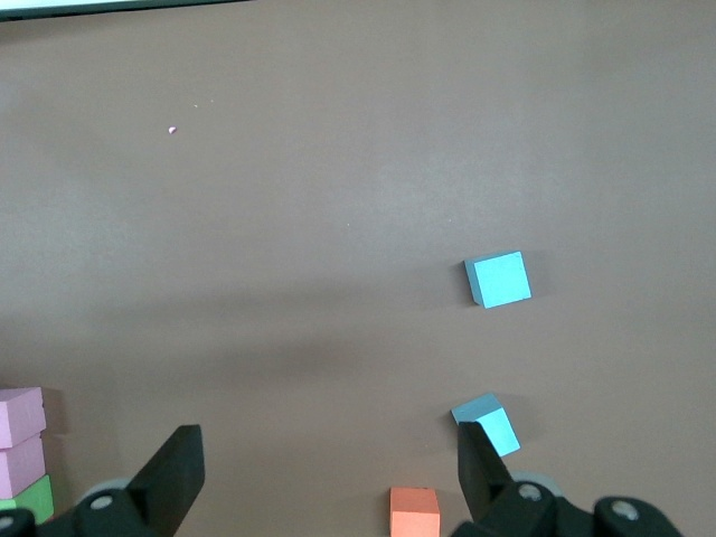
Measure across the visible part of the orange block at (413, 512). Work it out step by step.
Actual span ≈ 6.2 cm
Edge pixels: (391, 512), (439, 512)
Apparent span = 439 - 391 = 48 px
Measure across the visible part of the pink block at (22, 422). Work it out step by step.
Actual span ≈ 6.9 cm
Edge pixels: (22, 388), (22, 441)
Apparent span = 441 - 388 = 53 px
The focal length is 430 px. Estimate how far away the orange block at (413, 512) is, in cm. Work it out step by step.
Depth = focal length × actual span / apparent span = 430 × 6.2 / 48 = 55.5 cm
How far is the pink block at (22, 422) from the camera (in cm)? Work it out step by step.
Depth = focal length × actual span / apparent span = 430 × 6.9 / 53 = 56.0 cm
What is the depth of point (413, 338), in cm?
59.5
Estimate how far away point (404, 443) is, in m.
0.606
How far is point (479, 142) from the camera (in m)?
0.576
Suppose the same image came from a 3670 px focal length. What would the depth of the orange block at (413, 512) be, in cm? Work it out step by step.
Depth = focal length × actual span / apparent span = 3670 × 6.2 / 48 = 474.0 cm
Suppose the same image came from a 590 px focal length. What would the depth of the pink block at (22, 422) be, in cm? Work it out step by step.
Depth = focal length × actual span / apparent span = 590 × 6.9 / 53 = 76.8 cm
